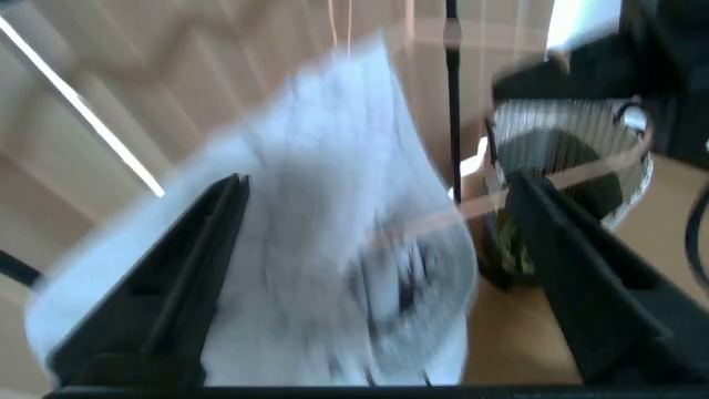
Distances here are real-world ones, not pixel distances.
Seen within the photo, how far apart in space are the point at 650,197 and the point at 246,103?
1391mm

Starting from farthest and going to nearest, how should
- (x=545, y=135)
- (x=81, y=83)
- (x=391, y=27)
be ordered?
1. (x=545, y=135)
2. (x=391, y=27)
3. (x=81, y=83)

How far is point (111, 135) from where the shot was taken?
0.535m

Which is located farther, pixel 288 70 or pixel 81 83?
pixel 288 70

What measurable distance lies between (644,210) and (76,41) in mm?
1589

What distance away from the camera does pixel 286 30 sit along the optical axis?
673 millimetres

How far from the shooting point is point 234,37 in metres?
0.629

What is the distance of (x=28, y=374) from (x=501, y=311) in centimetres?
113.2

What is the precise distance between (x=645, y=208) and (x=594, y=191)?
312mm

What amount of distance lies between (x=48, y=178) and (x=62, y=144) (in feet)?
0.259

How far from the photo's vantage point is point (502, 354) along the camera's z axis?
1031 mm

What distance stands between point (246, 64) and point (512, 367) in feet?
3.358

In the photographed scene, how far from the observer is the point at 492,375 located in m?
1.002

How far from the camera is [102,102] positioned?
0.501m

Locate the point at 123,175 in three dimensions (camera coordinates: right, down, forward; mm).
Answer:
(-366, -30, 583)

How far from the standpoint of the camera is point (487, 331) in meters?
1.074

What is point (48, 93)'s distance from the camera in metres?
0.467

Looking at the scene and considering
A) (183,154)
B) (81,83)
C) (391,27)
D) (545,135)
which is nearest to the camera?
(81,83)

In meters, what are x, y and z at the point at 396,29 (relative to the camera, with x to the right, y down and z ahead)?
(0.106, -0.387, 0.853)

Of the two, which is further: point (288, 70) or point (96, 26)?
point (288, 70)

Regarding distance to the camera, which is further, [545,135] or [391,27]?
[545,135]

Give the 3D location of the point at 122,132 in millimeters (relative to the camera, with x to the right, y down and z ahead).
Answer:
(-339, -92, 539)

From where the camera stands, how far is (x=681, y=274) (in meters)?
1.091
